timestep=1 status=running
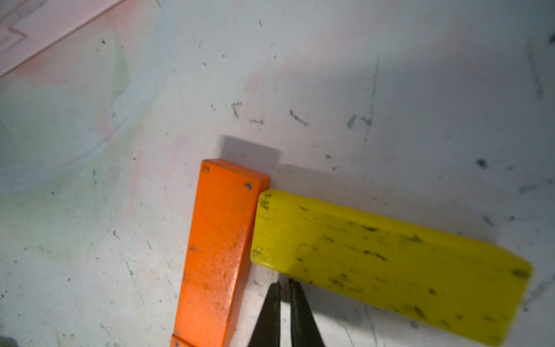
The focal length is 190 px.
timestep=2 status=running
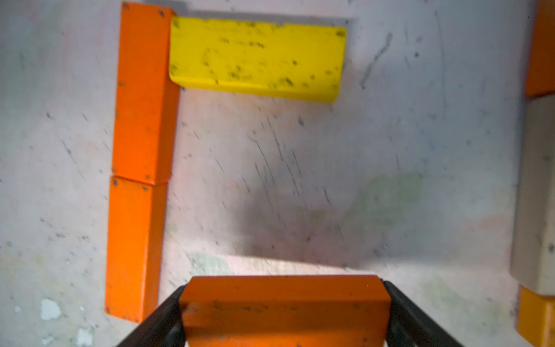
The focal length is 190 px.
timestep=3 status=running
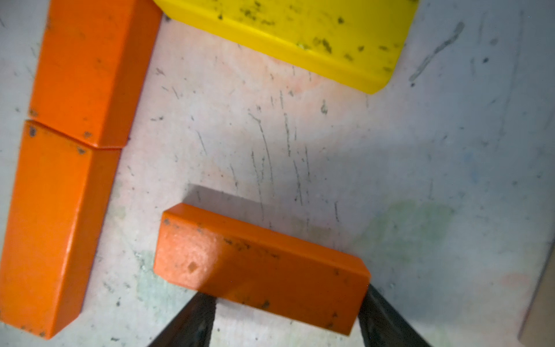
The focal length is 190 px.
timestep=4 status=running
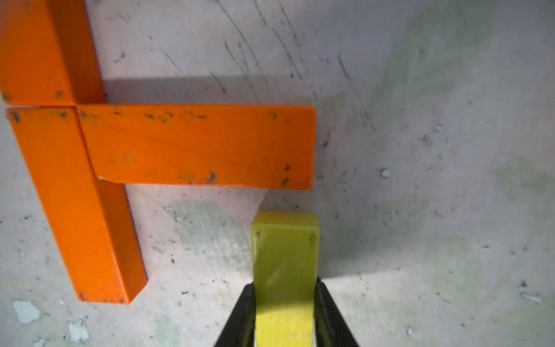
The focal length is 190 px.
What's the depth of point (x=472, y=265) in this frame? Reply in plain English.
The image puts point (x=472, y=265) at a depth of 9.4 centimeters.
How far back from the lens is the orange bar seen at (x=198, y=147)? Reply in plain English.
The depth at the orange bar seen at (x=198, y=147) is 7.5 centimeters.
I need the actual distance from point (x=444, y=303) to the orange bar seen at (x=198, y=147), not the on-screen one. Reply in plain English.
Measured point to point, point (x=444, y=303) and the orange bar seen at (x=198, y=147) are 14.0 centimeters apart.
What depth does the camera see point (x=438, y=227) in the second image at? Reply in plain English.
Point (x=438, y=227) in the second image has a depth from the camera of 11.1 centimeters.
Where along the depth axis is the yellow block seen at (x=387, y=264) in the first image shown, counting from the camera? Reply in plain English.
Measured from the camera, the yellow block seen at (x=387, y=264) in the first image shown is 7.0 centimeters away.
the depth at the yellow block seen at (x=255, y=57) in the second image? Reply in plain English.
Looking through the camera, the yellow block seen at (x=255, y=57) in the second image is about 9.9 centimeters away.
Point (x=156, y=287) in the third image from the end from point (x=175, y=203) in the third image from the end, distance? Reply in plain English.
The actual distance between point (x=156, y=287) in the third image from the end and point (x=175, y=203) in the third image from the end is close to 5.8 centimeters.
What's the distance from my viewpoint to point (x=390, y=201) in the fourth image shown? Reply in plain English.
Measured from the camera, point (x=390, y=201) in the fourth image shown is 8.9 centimeters away.
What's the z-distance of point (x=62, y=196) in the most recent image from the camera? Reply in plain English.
The range from the camera to point (x=62, y=196) in the most recent image is 8.5 centimeters.
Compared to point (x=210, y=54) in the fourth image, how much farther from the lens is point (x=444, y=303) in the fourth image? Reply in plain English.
Compared with point (x=210, y=54) in the fourth image, point (x=444, y=303) in the fourth image is farther from the lens by 2.3 centimeters.
